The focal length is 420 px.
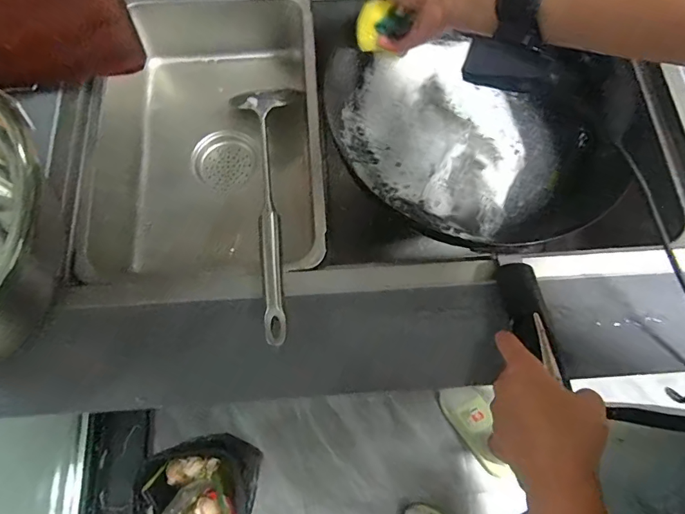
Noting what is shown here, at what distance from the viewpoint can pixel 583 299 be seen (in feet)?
1.268

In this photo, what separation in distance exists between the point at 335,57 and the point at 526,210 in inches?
11.61

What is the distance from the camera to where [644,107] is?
462 mm

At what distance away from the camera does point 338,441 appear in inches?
40.19

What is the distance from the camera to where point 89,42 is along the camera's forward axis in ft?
1.249

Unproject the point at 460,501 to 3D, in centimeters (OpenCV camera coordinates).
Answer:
(27.6, 57.1, 99.1)

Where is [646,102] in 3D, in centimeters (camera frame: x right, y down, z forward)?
(33.0, -16.8, 46.1)

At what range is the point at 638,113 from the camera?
467mm

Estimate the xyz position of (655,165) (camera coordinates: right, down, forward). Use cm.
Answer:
(33.4, -9.8, 45.2)

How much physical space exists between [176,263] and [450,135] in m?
0.370

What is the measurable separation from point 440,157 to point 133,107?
1.392 feet

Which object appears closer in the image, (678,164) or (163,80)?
(678,164)

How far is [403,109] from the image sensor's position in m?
0.537

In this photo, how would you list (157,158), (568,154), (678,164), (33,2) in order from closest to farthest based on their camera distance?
1. (33,2)
2. (678,164)
3. (568,154)
4. (157,158)

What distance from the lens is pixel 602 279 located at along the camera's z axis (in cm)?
39.0

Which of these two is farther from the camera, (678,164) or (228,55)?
(228,55)

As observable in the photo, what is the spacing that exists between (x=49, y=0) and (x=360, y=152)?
32.1 cm

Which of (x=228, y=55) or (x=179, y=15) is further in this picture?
(x=228, y=55)

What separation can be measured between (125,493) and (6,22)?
3.461ft

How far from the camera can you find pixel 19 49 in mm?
381

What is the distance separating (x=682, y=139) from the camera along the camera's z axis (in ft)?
1.452

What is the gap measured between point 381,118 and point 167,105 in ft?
0.964

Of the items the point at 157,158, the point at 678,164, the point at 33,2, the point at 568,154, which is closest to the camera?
the point at 33,2
